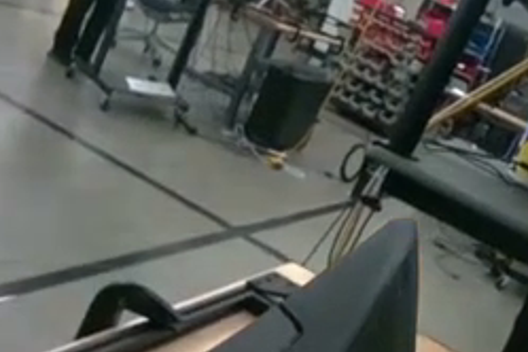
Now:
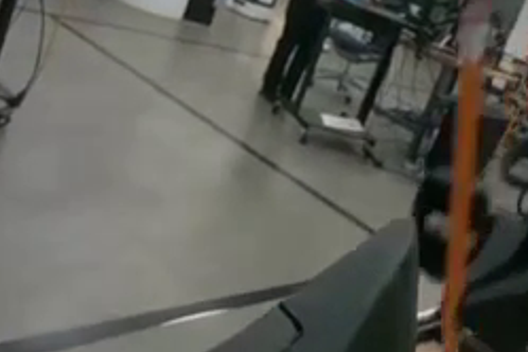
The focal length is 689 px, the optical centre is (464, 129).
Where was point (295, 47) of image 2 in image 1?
[93, 4]
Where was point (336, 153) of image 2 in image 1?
[143, 120]
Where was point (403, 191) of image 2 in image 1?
[221, 159]
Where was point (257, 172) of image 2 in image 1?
[49, 142]
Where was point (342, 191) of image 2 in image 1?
[152, 161]
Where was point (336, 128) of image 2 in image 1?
[143, 92]
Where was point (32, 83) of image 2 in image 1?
out of view
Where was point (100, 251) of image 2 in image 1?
out of view
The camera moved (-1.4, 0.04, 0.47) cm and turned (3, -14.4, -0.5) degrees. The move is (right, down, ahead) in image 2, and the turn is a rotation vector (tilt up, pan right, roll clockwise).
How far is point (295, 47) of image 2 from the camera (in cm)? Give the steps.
Same point in image 1: (93, 4)
Lens distortion: small
Without the rotation = (93, 4) rotated by (-3, 14.4, 0.5) degrees = (296, 49)
Shift in y = 49 - 47 = 2 px, too small to triangulate
Depth by eye ≈ 437.9 cm
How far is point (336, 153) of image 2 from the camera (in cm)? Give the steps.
Same point in image 1: (143, 120)
Lens distortion: small
Without the rotation = (143, 120) rotated by (-3, 14.4, 0.5) degrees = (335, 154)
Shift in x = 335 - 336 = -1 px, too small to triangulate
Depth by eye ≈ 426.4 cm
